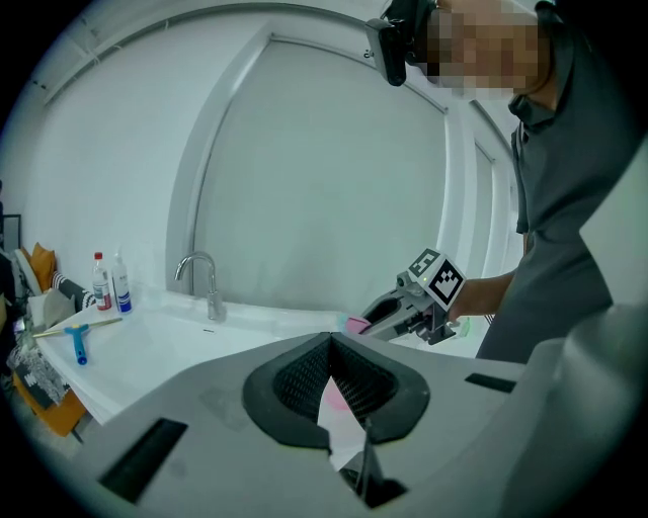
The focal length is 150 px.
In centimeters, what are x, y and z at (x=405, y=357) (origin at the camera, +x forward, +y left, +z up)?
(6.6, -4.2, -5.2)

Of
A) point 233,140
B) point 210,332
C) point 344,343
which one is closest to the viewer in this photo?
point 344,343

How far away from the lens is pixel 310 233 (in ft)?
2.556

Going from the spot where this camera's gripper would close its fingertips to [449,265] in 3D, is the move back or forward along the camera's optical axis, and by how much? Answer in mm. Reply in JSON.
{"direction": "forward", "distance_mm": 85}

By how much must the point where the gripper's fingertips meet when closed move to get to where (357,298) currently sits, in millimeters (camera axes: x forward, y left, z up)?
(802, -191, -197)

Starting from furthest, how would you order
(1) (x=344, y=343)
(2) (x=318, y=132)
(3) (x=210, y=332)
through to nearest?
(2) (x=318, y=132), (3) (x=210, y=332), (1) (x=344, y=343)

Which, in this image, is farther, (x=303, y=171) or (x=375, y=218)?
(x=375, y=218)

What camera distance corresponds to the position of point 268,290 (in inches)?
30.27

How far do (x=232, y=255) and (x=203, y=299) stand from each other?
258 millimetres

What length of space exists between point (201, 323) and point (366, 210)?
93.6 cm

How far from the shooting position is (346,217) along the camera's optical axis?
81.5 cm

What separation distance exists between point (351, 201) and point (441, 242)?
76.5 centimetres

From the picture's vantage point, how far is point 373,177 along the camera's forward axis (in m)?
0.817

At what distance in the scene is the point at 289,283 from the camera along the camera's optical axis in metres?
0.791

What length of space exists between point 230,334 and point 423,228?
1251 mm

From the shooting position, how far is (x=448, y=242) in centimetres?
93.0

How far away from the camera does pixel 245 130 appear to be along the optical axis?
60.4 cm

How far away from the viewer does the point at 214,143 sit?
57.2 cm

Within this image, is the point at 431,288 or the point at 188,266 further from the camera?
the point at 188,266

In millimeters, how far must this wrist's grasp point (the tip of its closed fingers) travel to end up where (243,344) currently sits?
518

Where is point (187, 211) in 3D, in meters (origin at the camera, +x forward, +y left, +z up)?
(0.560, 0.647, 0.219)

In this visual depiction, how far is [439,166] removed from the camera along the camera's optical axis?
36.95 inches

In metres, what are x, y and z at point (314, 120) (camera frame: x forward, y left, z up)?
(0.682, 0.062, 0.768)

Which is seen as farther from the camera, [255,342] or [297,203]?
[297,203]

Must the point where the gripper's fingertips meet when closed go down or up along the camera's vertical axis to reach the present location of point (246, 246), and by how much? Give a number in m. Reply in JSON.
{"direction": "up", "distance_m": 0.113}

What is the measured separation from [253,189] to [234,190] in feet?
0.318

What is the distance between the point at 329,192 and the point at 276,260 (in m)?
0.448
